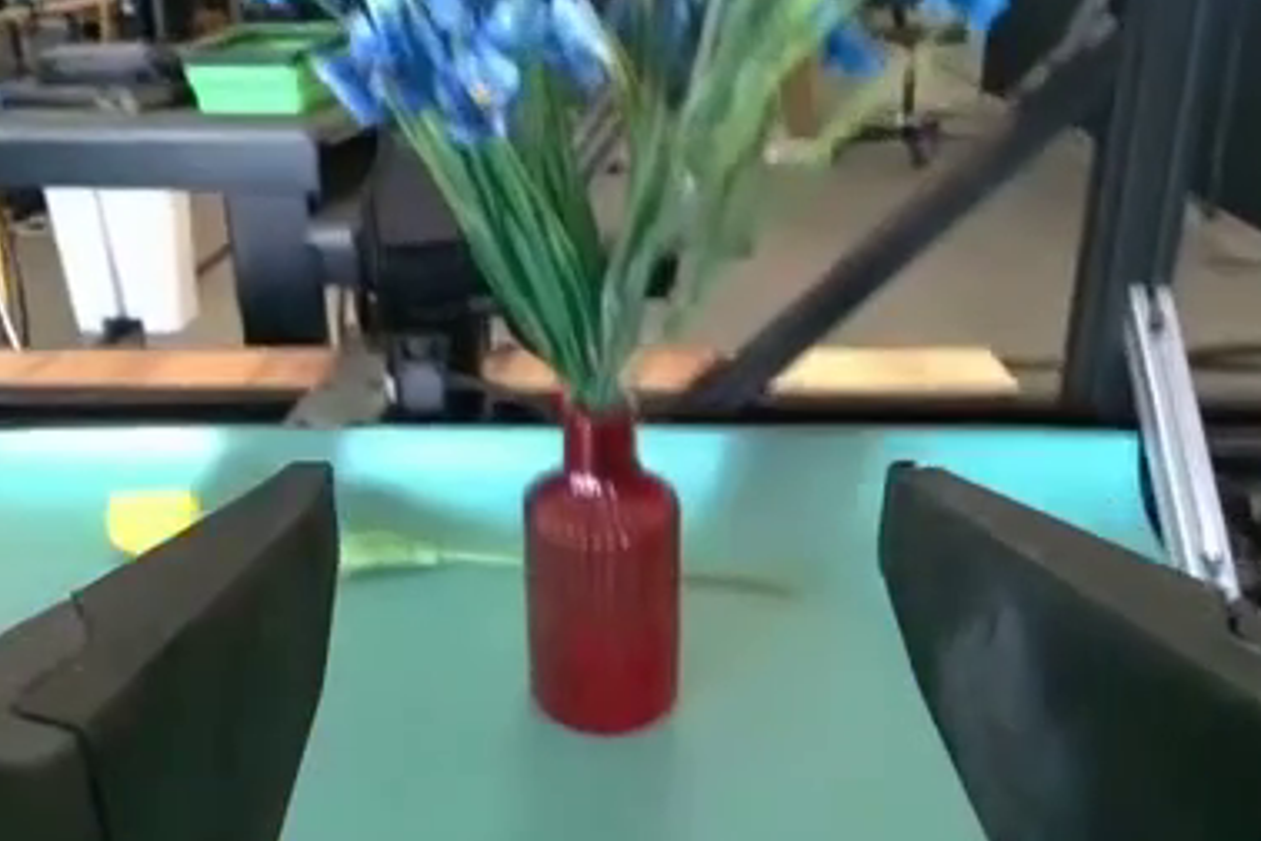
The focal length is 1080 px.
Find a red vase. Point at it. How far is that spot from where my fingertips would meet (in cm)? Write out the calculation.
Where the fingertips would meet: pixel (620, 509), depth ≈ 11.0 cm
Red vase: pixel (605, 595), depth ≈ 38.4 cm
Ahead = object depth − fingertip depth = 38.4 − 11.0 = 27.4 cm
Right of the fingertips ≈ 2.0 cm
Down from the fingertips ≈ 7.9 cm
Straight-line distance = √(ahead² + right² + down²) = √(27.4² + 2.0² + 7.9²) = 28.6 cm
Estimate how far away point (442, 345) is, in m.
0.599
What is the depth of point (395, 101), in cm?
31.6
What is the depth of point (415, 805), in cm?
37.1
